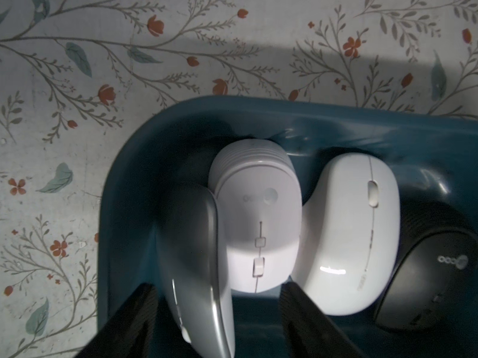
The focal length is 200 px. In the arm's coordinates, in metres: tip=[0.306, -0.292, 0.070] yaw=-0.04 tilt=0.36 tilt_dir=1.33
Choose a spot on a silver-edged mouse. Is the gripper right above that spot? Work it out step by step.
Silver-edged mouse: pixel (195, 263)
Spot straight below the gripper: (214, 283)
Error right in the picture ≈ -0.009 m
Error up in the picture ≈ 0.009 m
Picture right, in the arm's axes = (cos(yaw), sin(yaw)) = (cos(-0.04), sin(-0.04)) = (0.999, -0.040)
Picture up, in the arm's axes = (-sin(yaw), cos(yaw)) = (0.040, 0.999)
Move = error right · picture right + error up · picture up = -0.009 · (0.999, -0.040) + 0.009 · (0.040, 0.999) = (-0.009, 0.009) m
Goal = tip + move = (0.306, -0.292) + (-0.009, 0.009) = (0.297, -0.283) m
Distance to move = √((-0.009)² + 0.009²) = 0.013 m
Lined up (within 0.02 m)? 0.013 < 0.02, so yes
